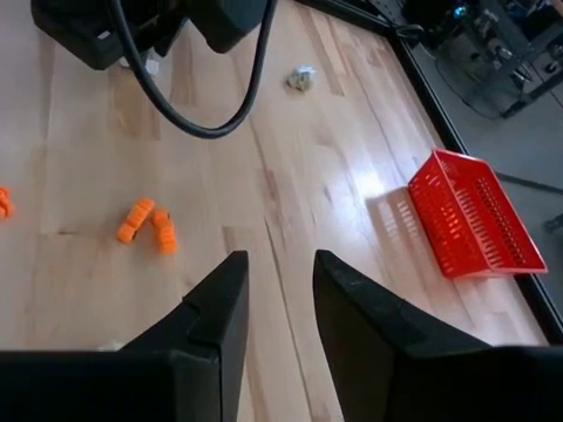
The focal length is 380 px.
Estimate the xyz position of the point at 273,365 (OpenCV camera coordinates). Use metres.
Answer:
(-0.006, 0.111, 0.276)

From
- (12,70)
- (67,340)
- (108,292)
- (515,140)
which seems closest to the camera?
(67,340)

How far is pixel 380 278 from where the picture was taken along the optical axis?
1.244 ft

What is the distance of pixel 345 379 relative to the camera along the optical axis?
0.08 m

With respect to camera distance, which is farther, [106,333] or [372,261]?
[372,261]

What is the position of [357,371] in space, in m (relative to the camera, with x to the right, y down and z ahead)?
(0.015, 0.032, 0.078)

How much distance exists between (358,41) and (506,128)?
10.446 feet

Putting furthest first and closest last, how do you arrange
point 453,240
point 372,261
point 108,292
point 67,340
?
point 453,240 > point 372,261 > point 108,292 > point 67,340

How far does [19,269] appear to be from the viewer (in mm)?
218

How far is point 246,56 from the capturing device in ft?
1.49

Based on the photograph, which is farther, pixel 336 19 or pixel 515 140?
pixel 515 140

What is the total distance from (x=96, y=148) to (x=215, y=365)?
278 mm

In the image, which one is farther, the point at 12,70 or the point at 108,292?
the point at 12,70

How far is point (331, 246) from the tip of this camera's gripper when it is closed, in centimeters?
26.1

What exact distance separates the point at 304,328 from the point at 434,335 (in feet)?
0.82

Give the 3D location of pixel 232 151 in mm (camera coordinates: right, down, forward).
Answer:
(-47, -56, 362)

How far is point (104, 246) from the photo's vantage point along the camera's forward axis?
253mm

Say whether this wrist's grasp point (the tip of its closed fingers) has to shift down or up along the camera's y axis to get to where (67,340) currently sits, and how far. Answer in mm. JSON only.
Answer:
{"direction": "down", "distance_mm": 58}

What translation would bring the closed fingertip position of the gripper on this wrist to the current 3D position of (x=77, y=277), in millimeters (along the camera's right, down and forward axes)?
(-131, 24, 124)

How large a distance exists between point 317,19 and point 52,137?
47.5 centimetres

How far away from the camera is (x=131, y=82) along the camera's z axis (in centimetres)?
33.9

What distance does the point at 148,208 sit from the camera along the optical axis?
271 millimetres

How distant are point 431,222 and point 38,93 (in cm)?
41.1

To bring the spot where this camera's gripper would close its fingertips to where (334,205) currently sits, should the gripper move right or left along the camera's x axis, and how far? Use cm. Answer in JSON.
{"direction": "right", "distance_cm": 5.2}

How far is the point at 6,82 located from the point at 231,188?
7.59 inches

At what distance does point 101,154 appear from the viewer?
287 mm

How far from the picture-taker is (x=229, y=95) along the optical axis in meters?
0.40
